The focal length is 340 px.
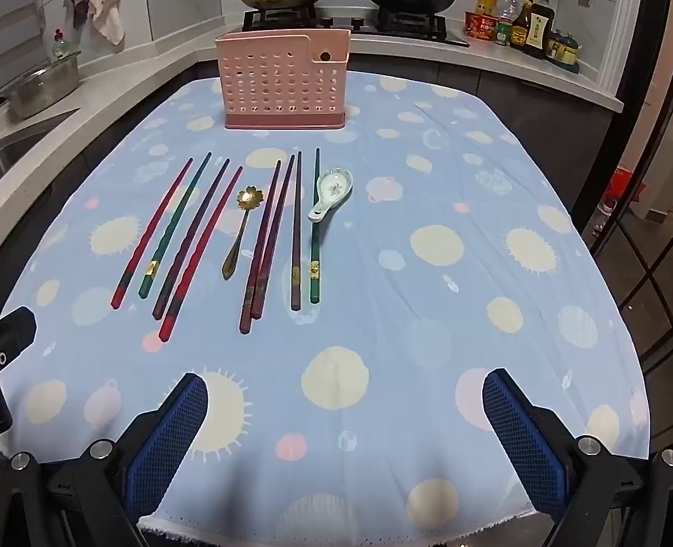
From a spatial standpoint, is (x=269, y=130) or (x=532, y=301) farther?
(x=269, y=130)

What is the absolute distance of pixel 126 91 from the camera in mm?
516

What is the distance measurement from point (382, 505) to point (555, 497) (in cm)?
14.0

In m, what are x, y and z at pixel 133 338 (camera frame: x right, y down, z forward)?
(-0.164, 0.052, 0.236)

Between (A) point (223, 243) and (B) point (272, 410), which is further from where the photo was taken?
(A) point (223, 243)

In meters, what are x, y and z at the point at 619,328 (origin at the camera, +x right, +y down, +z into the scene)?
(0.280, 0.053, 0.248)

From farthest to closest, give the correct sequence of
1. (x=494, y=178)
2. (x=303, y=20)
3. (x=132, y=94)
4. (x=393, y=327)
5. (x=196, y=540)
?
(x=303, y=20)
(x=132, y=94)
(x=494, y=178)
(x=393, y=327)
(x=196, y=540)

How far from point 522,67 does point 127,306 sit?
3.363ft

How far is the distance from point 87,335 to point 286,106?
0.39 meters

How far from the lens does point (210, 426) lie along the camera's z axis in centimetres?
19.5

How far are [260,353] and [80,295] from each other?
0.20m

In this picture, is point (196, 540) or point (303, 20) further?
point (303, 20)

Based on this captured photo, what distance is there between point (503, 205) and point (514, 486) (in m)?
0.30

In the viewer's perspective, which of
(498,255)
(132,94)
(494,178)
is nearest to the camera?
(498,255)

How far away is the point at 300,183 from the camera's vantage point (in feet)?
1.21

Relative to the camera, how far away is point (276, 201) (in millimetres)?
349

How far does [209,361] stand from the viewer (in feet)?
0.75

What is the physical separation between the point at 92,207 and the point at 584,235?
1631 mm

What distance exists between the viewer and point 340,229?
0.32 meters

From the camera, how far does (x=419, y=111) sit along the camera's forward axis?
0.53 metres

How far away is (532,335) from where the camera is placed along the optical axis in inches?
9.63

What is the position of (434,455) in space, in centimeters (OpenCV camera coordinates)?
(6.1, 11.3, 18.5)

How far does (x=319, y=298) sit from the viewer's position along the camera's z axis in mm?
268
